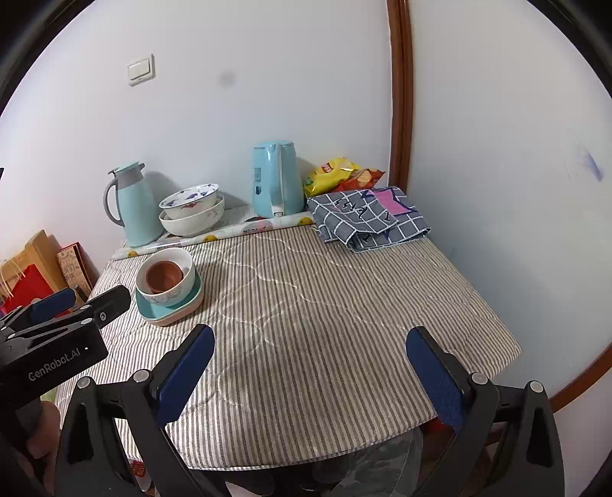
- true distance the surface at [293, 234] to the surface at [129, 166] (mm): 497
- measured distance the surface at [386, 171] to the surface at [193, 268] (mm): 723
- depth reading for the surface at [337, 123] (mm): 653
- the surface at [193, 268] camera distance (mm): 382
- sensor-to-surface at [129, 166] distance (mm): 453
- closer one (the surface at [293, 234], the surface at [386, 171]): surface at [293, 234]
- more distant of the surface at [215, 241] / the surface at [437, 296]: surface at [215, 241]
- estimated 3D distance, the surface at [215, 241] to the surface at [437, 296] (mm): 521
